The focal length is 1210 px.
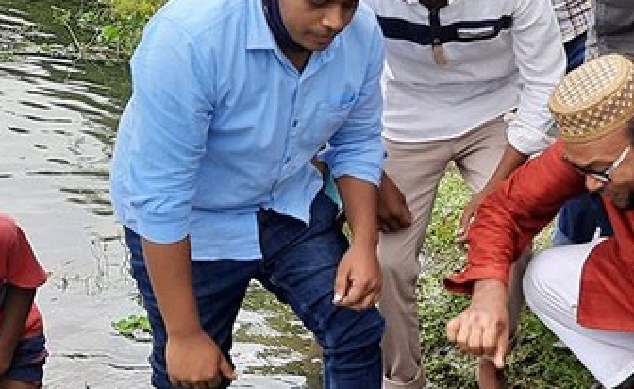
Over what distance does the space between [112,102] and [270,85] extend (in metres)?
6.52

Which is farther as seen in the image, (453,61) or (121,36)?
(121,36)

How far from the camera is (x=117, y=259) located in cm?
655

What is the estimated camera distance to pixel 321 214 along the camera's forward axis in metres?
3.85

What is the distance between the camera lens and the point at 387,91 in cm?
436

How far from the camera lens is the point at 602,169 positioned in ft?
11.4

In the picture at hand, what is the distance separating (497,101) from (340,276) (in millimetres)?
1051

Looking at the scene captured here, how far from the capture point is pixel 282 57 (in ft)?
11.1

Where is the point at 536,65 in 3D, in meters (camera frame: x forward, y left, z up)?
(4.09, -0.74, 0.44)

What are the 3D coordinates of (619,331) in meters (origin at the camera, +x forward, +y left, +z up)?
(3.87, -0.97, -0.44)

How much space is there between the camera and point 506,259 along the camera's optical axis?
154 inches

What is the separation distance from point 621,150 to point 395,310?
1133mm

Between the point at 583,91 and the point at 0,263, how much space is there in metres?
2.07

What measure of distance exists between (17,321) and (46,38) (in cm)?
809

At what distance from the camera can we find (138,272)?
3765 mm

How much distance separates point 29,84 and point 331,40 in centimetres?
736

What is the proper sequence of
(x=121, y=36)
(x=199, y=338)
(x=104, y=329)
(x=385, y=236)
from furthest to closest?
(x=121, y=36), (x=104, y=329), (x=385, y=236), (x=199, y=338)

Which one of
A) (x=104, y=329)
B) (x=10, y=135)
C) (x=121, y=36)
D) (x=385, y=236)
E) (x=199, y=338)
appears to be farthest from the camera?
(x=121, y=36)

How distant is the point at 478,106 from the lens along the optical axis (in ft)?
14.1

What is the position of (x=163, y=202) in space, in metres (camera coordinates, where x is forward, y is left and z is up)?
(3.35, 0.43, -0.02)

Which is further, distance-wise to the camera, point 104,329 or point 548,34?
point 104,329

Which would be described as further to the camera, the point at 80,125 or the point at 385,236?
the point at 80,125

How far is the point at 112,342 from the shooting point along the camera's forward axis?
18.4 ft
